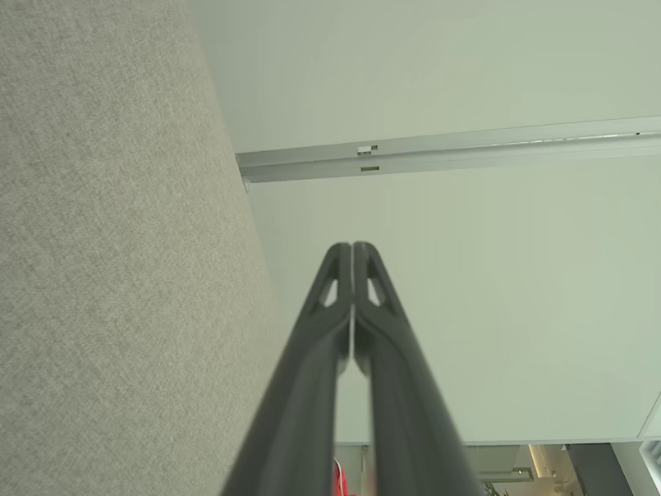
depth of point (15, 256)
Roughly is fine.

15 centimeters from the camera.

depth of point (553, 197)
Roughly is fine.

67 centimeters from the camera.

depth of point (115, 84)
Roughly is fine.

21 centimeters from the camera.

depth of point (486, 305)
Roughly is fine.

83 centimeters from the camera.

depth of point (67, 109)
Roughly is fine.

18 centimeters from the camera.

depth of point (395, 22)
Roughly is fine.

53 centimeters from the camera.

